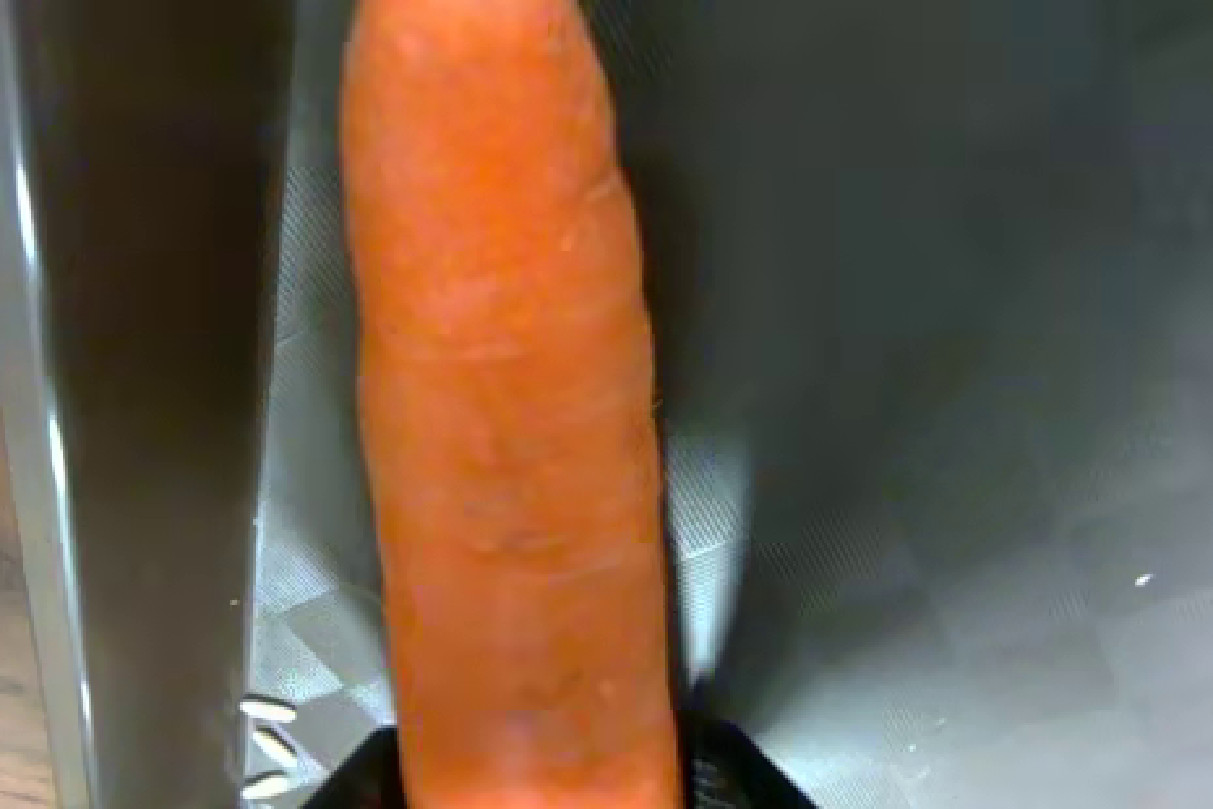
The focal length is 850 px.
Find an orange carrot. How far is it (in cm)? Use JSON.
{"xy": [509, 434], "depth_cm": 6.4}
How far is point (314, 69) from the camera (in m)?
0.063
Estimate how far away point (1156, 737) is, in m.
0.089
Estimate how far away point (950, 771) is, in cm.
9.5
